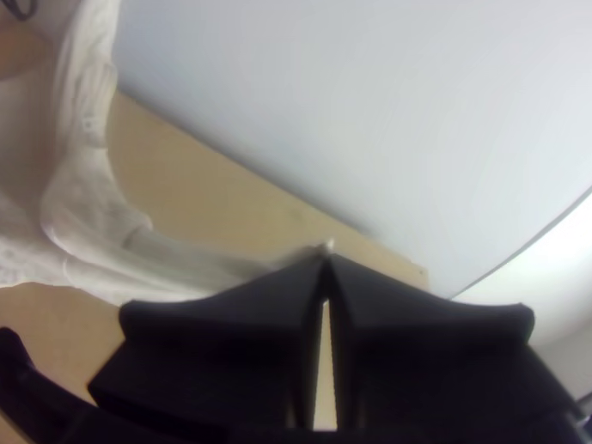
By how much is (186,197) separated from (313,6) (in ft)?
1.205

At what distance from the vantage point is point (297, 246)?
1.527 feet

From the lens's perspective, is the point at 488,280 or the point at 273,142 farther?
the point at 488,280

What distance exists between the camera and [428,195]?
597mm

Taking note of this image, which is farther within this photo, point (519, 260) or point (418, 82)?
point (519, 260)

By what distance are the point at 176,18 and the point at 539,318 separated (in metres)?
1.539

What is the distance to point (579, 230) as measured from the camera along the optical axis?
55.5cm

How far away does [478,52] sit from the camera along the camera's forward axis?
372mm

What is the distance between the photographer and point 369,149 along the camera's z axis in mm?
552

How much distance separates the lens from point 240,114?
557 mm

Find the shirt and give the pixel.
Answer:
(88, 221)

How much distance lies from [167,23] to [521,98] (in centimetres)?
71.0

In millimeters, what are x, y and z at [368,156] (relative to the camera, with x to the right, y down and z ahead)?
(143, -129, 566)

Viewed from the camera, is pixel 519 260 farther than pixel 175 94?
Yes

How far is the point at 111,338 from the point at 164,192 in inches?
8.75

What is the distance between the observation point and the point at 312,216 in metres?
0.522

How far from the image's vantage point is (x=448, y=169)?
0.543 metres

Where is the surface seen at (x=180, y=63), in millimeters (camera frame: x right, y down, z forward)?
(-245, -308, 503)
